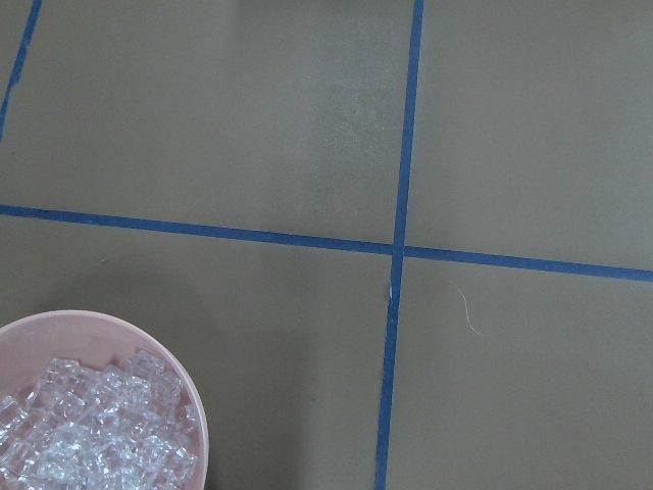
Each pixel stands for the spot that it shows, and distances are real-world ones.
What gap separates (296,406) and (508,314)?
0.673 feet

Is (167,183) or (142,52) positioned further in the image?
(142,52)

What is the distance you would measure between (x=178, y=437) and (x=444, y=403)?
22.3 cm

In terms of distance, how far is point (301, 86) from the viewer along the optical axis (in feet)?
1.563

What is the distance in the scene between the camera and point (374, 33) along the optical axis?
19.24 inches

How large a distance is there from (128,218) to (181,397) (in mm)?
176

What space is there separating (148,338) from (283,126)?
0.241 meters

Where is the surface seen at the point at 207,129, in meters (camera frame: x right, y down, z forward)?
(-0.119, -0.113, 0.467)

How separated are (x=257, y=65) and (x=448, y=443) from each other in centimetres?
40.0

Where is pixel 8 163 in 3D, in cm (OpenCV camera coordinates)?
(-31.3, -7.8, 46.2)

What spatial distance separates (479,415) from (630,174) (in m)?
0.272

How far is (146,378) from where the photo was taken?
1.251ft

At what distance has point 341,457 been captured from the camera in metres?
0.399

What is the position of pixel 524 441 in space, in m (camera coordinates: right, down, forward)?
(0.167, 0.168, 0.400)

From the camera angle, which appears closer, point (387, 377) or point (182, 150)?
point (387, 377)

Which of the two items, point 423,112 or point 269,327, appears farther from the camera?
point 423,112

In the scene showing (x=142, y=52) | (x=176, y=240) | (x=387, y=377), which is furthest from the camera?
(x=142, y=52)

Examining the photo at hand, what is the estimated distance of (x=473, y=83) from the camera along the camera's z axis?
475mm

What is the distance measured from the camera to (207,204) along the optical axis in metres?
0.450

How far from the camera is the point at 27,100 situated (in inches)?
18.76

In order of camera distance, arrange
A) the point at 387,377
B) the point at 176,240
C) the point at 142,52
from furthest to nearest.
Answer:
the point at 142,52
the point at 176,240
the point at 387,377

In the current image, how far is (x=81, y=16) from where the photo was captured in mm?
498

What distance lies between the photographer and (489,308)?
0.425 m
